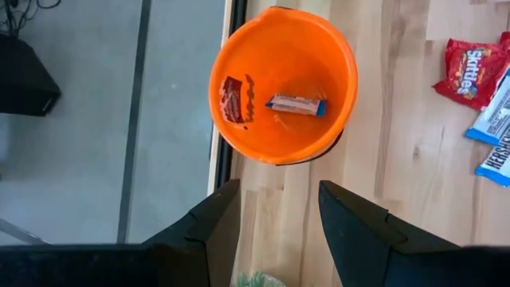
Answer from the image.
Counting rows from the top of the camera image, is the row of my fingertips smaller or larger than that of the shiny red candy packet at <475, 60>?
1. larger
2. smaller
1. larger
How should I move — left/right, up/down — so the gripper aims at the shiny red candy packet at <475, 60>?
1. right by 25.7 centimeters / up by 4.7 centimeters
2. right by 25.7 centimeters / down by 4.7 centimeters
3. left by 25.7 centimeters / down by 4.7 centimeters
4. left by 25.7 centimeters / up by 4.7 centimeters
1. right by 25.7 centimeters / up by 4.7 centimeters
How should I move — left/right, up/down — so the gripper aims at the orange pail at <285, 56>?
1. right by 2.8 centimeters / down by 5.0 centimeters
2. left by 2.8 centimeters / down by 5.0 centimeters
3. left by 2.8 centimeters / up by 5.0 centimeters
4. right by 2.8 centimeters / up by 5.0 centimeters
4. right by 2.8 centimeters / up by 5.0 centimeters
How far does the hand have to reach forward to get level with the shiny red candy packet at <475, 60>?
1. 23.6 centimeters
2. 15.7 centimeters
1. 23.6 centimeters
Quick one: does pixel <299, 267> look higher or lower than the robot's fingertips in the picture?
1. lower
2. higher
1. lower
